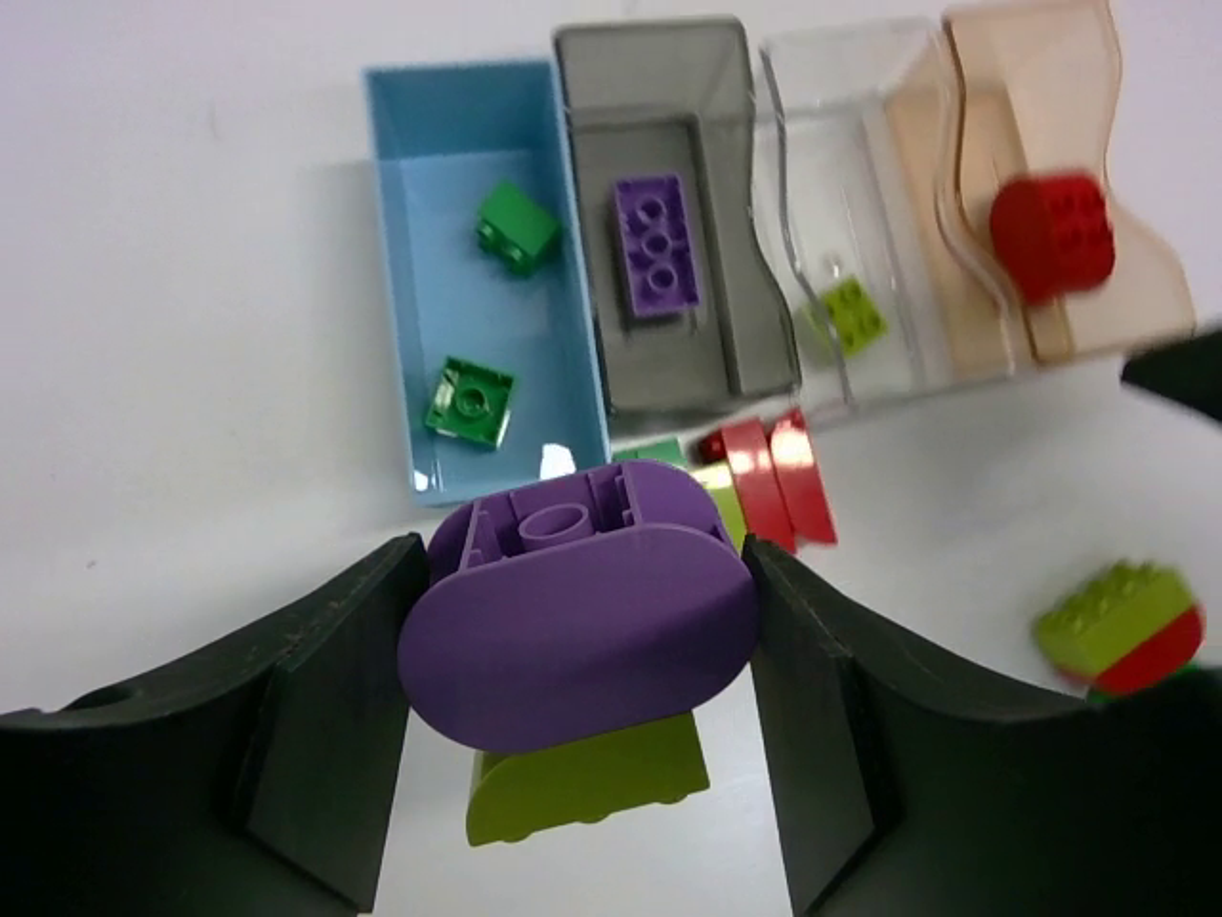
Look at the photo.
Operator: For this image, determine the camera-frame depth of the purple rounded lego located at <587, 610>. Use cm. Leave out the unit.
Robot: 11.9
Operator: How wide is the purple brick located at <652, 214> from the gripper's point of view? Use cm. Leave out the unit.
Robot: 3.1
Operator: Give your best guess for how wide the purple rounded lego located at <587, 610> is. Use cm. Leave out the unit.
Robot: 5.7
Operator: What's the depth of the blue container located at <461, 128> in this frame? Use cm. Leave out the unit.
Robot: 32.8
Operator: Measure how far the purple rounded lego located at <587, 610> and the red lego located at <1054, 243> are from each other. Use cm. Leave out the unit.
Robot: 33.1
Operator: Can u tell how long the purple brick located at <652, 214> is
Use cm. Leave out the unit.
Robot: 6.5
